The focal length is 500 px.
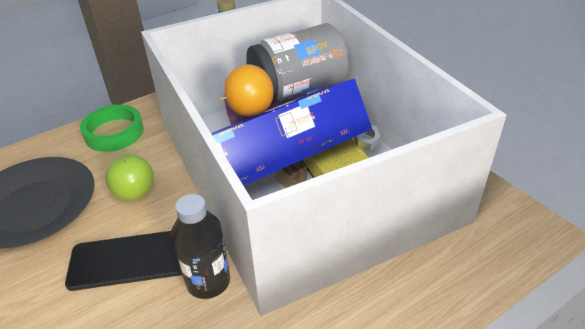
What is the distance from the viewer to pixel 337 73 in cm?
71.9

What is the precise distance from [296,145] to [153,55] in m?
0.238

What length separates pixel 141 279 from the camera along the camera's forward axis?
595 mm

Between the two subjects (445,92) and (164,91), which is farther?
(164,91)

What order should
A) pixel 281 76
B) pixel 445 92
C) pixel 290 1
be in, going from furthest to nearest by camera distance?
pixel 290 1, pixel 281 76, pixel 445 92

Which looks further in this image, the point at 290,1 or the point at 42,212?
the point at 290,1

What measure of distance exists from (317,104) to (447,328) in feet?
0.975

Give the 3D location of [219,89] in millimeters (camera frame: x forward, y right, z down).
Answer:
(827, -120, -123)

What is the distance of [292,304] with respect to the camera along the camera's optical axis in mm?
569

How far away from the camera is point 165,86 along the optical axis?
2.196 ft

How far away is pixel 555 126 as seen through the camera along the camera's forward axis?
2.102 meters

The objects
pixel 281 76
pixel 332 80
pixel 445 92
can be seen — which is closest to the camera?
pixel 445 92

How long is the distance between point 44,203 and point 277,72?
373mm

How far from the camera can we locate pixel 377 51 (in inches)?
28.05

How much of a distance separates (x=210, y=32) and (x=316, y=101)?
0.234 m

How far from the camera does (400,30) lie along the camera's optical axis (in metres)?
2.787

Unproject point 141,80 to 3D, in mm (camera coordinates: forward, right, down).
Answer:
(2164, -652, -364)

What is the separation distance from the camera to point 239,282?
23.38 inches

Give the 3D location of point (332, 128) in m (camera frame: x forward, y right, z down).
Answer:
(0.639, 0.050, -0.045)

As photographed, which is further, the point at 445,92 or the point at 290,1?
the point at 290,1

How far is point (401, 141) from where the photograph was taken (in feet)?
2.399

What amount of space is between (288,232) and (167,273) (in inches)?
7.48

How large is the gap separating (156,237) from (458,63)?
2191 millimetres
